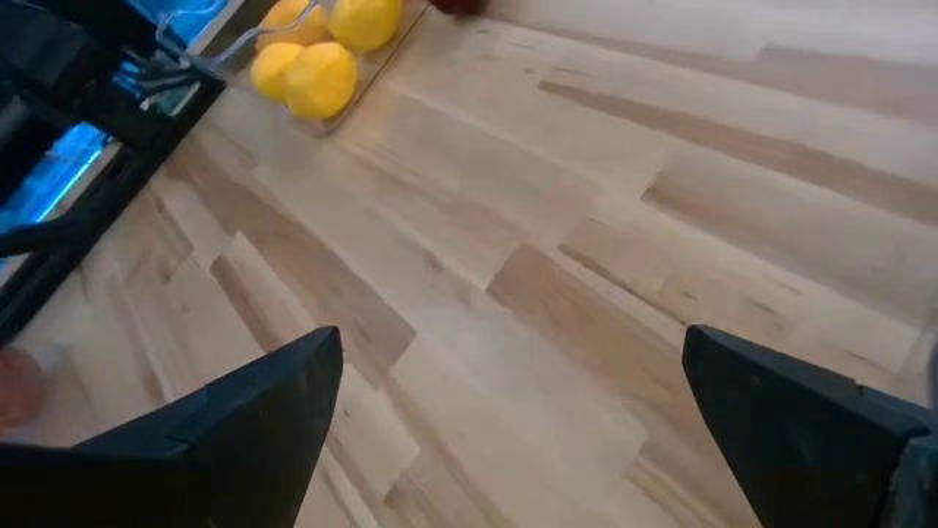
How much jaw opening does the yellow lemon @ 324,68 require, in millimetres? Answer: 58 mm
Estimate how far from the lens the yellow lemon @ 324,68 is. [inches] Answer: 15.6 in
